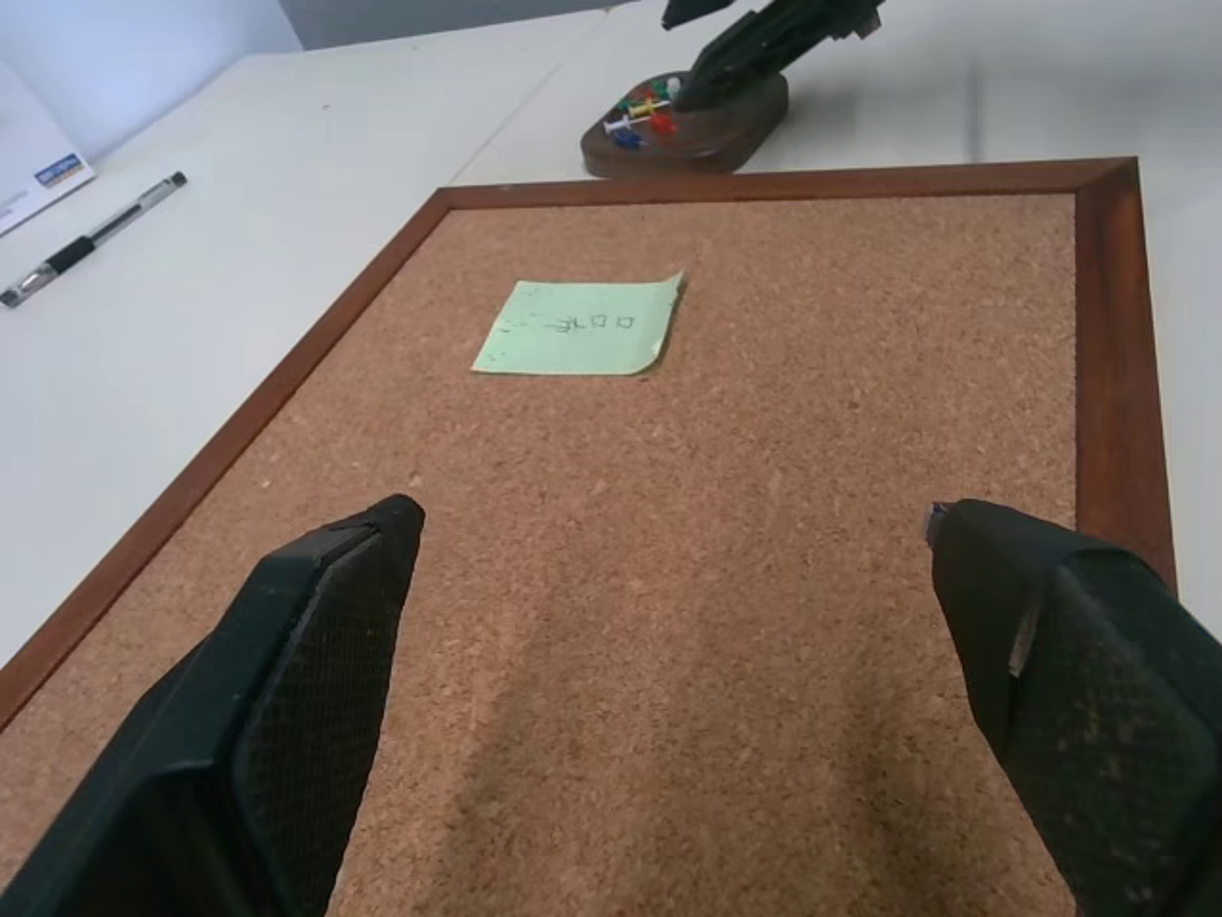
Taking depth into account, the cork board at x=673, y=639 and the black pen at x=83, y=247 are 19.7 in apart.
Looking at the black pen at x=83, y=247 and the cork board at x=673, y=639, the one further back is the black pen.
